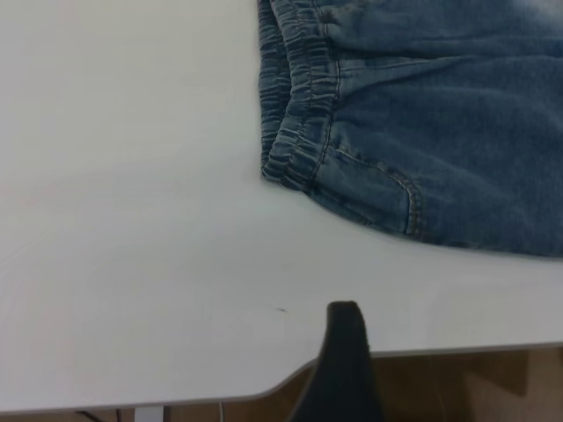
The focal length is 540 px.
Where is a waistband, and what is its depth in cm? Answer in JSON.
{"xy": [300, 66], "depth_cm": 49.2}
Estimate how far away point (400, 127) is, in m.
0.468
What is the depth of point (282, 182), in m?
0.455
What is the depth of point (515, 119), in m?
0.477
